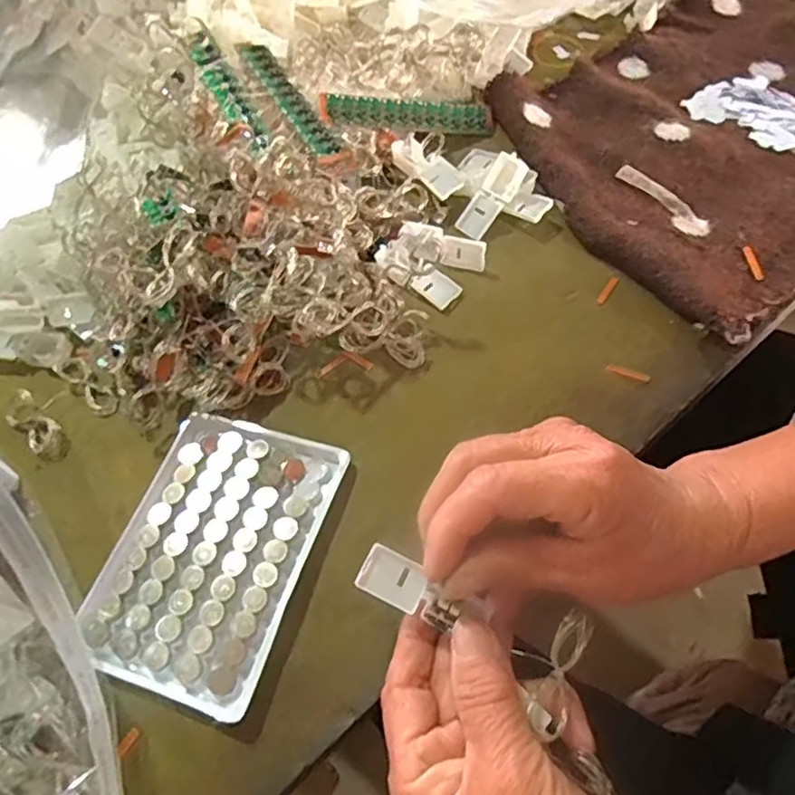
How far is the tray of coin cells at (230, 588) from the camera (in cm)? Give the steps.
Endpoints: (259, 425), (147, 691)
True size ≈ 13.8 cm
Size in the image = √((259 - 147)² + (691 - 425)²) = 289 px
Focal length ≈ 630 px
Depth = focal length · true size / size in the image = 630 · 13.8 / 289 = 30.1 cm
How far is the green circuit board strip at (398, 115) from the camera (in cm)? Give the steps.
Endpoints: (323, 110), (492, 120)
True size ≈ 11.8 cm
Size in the image = √((492 - 323)² + (120 - 110)²) = 169 px
Depth = focal length · true size / size in the image = 630 · 11.8 / 169 = 44.0 cm
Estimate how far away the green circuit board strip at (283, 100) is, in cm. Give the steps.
Endpoints: (245, 43), (334, 155)
True size ≈ 9.2 cm
Size in the image = √((334 - 245)² + (155 - 43)²) = 143 px
Depth = focal length · true size / size in the image = 630 · 9.2 / 143 = 40.5 cm
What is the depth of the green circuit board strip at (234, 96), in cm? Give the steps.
Endpoints: (193, 38), (263, 149)
True size ≈ 8.4 cm
Size in the image = √((263 - 193)² + (149 - 38)²) = 131 px
Depth = focal length · true size / size in the image = 630 · 8.4 / 131 = 40.4 cm
